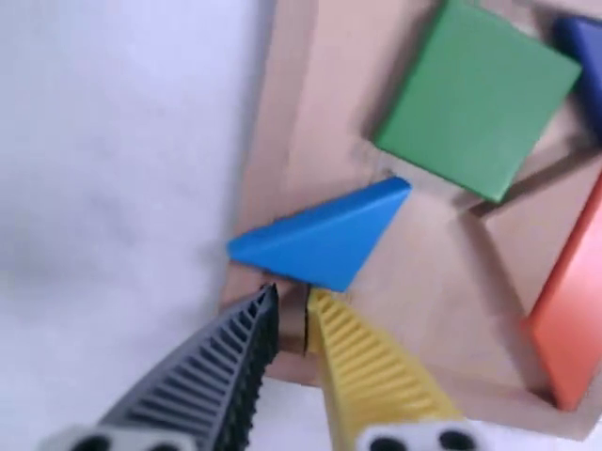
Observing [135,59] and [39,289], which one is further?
[39,289]

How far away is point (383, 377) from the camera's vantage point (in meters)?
0.092

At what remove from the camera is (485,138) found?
10.0 centimetres

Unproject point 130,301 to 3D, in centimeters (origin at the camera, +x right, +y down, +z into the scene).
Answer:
(-5.0, 2.2, 12.5)

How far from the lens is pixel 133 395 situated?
0.281 ft

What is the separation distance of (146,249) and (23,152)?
0.039m

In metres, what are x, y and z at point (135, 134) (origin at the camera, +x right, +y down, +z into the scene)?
(-0.042, -0.024, 0.109)

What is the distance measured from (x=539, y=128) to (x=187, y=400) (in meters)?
0.098

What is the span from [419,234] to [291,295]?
0.040m

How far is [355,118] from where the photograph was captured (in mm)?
107

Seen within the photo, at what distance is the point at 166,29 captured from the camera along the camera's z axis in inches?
3.98

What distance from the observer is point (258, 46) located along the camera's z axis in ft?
0.336

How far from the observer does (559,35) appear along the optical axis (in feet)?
0.328

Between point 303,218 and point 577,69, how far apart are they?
71mm

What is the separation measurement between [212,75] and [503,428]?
143 mm

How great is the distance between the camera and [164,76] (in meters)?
0.105

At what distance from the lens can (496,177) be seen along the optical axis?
103 mm

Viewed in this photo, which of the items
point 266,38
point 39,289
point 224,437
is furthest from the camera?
point 39,289

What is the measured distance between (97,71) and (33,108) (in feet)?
0.063

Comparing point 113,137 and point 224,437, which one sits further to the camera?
point 113,137

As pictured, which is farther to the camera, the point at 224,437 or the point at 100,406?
the point at 100,406

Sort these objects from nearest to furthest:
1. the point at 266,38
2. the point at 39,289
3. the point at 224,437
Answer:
the point at 224,437
the point at 266,38
the point at 39,289

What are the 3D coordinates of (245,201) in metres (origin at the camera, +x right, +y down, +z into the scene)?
(-0.014, -0.007, 0.110)
